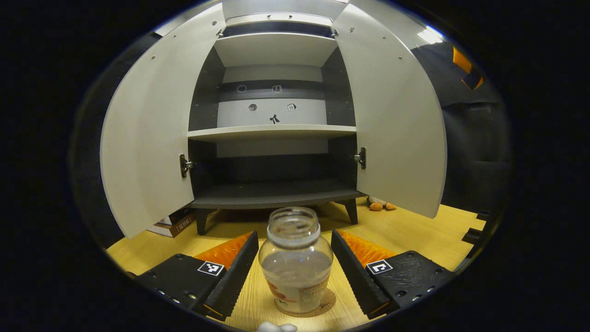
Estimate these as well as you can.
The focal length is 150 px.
Which lies at the greater depth: the spot at [197, 148] or the spot at [400, 179]?
1) the spot at [197, 148]
2) the spot at [400, 179]
=> 1) the spot at [197, 148]
What's the range from the camera to the spot at [296, 107]?
1) 29.3 cm
2) 14.4 cm
3) 59.5 cm
4) 120.7 cm
=> 3) 59.5 cm
What's the z-distance of the spot at [381, 180] from the camera?
1) 5.0 cm
2) 29.4 cm
3) 9.1 cm
4) 16.3 cm
=> 2) 29.4 cm
Determine the additional camera distance of the spot at [200, 198] over the spot at [387, 265].
1) 6.0 cm
2) 2.8 cm
3) 13.0 cm
4) 27.8 cm
=> 4) 27.8 cm
How far away from the viewer does the spot at [309, 190] sit?
1) 117.5 cm
2) 26.8 cm
3) 43.9 cm
4) 71.8 cm
=> 3) 43.9 cm
Between the spot at [197, 148] and the spot at [309, 190], how far is it?
1) 55.5 cm
2) 36.1 cm
=> 2) 36.1 cm
how far apart the spot at [381, 180] and the spot at [296, 107]
1) 48.6 cm
2) 135.3 cm
3) 81.1 cm
4) 225.8 cm
=> 1) 48.6 cm
